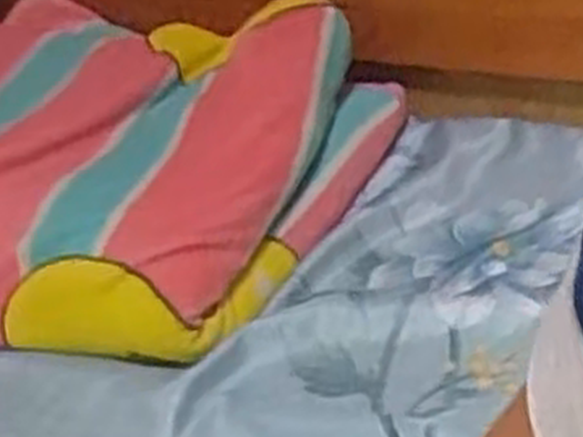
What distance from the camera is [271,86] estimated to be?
98.6cm

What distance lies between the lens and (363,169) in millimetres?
1062

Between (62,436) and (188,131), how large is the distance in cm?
26.2

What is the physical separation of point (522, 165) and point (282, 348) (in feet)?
1.099

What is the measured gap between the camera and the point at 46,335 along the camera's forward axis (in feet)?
2.945

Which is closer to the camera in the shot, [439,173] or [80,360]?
[80,360]

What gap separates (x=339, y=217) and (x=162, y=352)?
232 millimetres

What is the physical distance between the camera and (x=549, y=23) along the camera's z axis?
3.369ft

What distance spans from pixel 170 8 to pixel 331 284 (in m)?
0.426

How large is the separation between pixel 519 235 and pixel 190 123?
0.299m

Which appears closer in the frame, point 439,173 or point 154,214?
point 154,214

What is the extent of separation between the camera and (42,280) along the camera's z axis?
2.872 feet

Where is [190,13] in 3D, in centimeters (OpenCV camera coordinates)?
(-10.8, -22.0, 120.5)

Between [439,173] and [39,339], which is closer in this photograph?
[39,339]

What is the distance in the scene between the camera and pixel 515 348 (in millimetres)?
842

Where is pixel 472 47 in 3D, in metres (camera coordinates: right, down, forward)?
(0.176, -0.167, 1.074)

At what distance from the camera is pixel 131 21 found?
4.122ft

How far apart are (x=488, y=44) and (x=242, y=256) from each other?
0.341 m

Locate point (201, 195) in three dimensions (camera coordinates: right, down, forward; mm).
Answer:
(-71, -19, 894)

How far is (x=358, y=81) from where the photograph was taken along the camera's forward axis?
112.9cm

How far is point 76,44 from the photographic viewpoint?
1.118 metres
